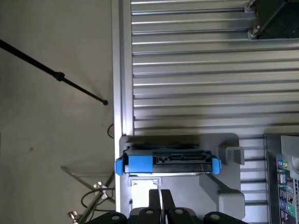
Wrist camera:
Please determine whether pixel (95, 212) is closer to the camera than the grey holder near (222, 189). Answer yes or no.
no

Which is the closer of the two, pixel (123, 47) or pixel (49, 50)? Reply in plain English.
Pixel (123, 47) is the nearer one.

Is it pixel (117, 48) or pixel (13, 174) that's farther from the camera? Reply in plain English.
That would be pixel (13, 174).

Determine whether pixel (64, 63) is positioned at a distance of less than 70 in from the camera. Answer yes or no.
yes

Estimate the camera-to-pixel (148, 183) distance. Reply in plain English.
Roughly 13.9 in.

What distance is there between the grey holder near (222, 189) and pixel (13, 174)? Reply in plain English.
About 53.5 in, straight-line.

